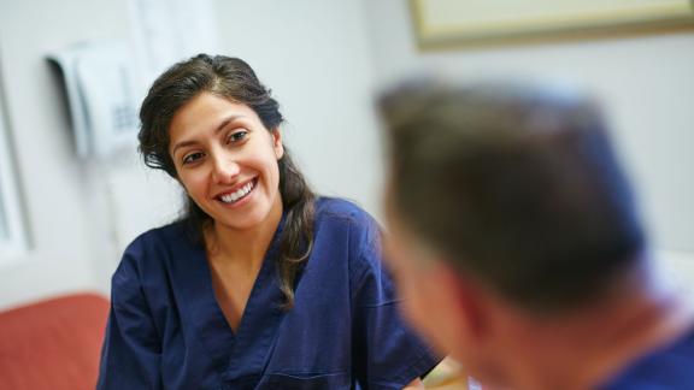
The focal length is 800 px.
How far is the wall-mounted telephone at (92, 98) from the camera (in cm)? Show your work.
Edge pixels: (84, 43), (119, 150)
True size across the view ≈ 30.5 cm
Size in the image = √((119 − 84)² + (150 − 43)²) = 113 px
Distance from the camera = focal length × true size / size in the image = 800 × 30.5 / 113 = 215.9 cm
